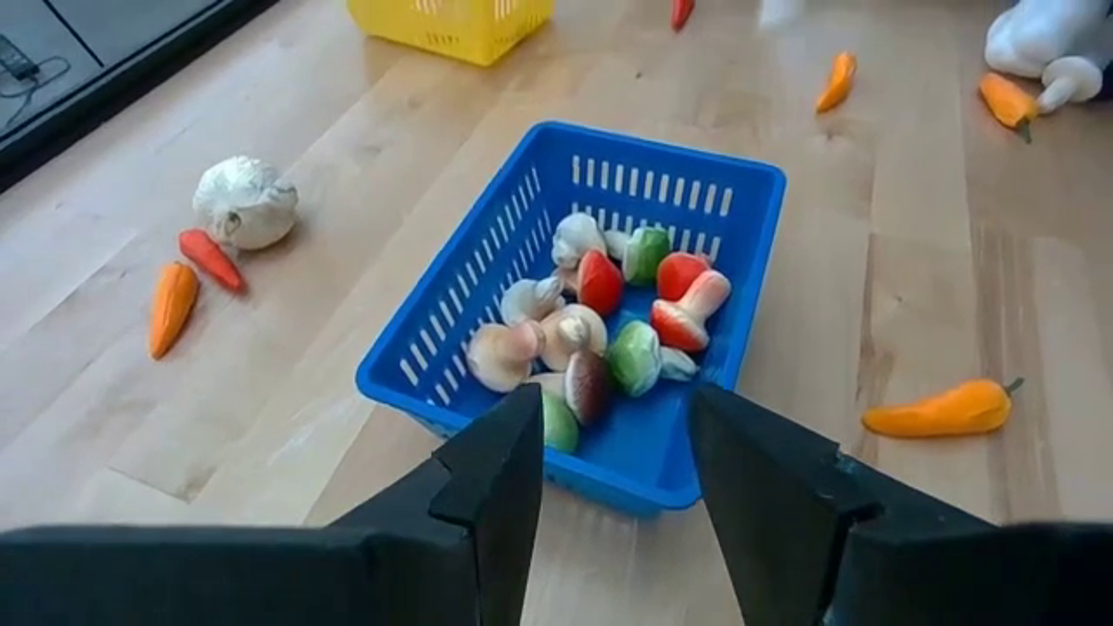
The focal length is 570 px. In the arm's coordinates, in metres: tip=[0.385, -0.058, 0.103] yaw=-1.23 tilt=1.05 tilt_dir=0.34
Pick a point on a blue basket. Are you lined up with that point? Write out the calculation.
Blue basket: at (574, 313)
Spot straight below the gripper: (593, 577)
Error right in the image ≈ -0.006 m
Error up in the image ≈ 0.094 m
Image right, in the arm's axes = (cos(yaw), sin(yaw)) = (cos(-1.23), sin(-1.23)) = (0.334, -0.942)
Image up, in the arm's axes = (-sin(yaw), cos(yaw)) = (0.942, 0.334)
Move = error right × image right + error up × image up = -0.006 × (0.334, -0.942) + 0.094 × (0.942, 0.334) = (0.087, 0.037) m
Goal = tip + move = (0.385, -0.058) + (0.087, 0.037) = (0.472, -0.021) m
Length of the move = √(0.087² + 0.037²) = 0.095 m
Lined up (within 0.02 m)? 0.095 ≥ 0.02, so no
